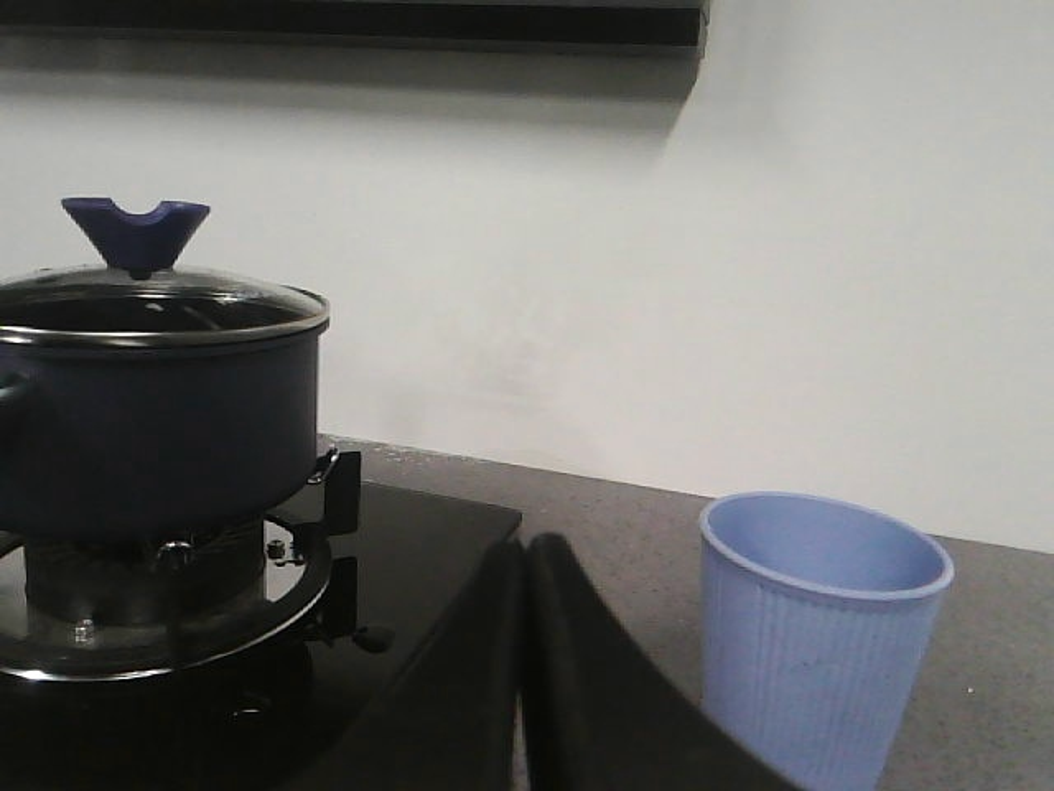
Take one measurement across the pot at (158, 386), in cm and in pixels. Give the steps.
True size ~ 14.9 cm
Opposite edges: (164, 201), (164, 538)
Size in the image = 538 - 201 = 337 px
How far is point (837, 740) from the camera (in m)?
0.255
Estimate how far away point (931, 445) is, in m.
0.559
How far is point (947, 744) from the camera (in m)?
0.338
